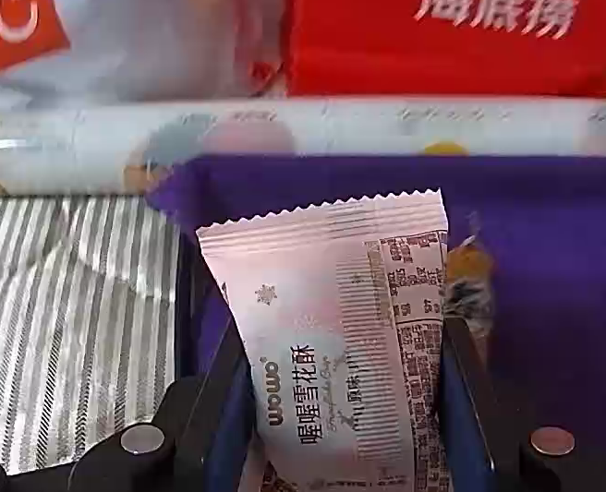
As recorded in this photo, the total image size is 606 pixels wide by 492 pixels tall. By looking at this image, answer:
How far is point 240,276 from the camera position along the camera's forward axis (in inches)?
4.23

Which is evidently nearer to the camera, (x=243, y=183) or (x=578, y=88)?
(x=243, y=183)

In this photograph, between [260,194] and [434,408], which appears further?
[260,194]

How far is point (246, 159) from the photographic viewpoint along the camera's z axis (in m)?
0.260

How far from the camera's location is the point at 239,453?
96 millimetres

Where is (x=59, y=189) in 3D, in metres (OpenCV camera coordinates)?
(-0.125, -0.026, 0.271)

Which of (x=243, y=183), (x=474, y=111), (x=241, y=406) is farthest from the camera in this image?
(x=474, y=111)

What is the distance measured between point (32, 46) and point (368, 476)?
238mm

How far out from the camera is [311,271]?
10.7 centimetres

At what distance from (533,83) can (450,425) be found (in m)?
0.285

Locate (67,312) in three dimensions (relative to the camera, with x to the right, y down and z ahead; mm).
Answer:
(-107, 32, 242)

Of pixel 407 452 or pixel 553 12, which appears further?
pixel 553 12

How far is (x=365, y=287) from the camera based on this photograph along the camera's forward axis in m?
0.106

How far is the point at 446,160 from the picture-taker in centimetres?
27.7

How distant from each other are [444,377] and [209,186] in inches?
6.72

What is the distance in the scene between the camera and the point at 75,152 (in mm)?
256

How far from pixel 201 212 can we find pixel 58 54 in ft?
0.348

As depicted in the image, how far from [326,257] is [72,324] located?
0.567 ft

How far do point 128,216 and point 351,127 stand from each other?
0.122m

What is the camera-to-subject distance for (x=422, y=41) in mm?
302

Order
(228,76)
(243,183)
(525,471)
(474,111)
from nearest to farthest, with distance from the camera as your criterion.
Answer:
(525,471)
(243,183)
(474,111)
(228,76)

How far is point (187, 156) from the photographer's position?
25.8 centimetres

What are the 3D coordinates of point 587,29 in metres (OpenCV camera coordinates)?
(0.171, -0.129, 0.293)
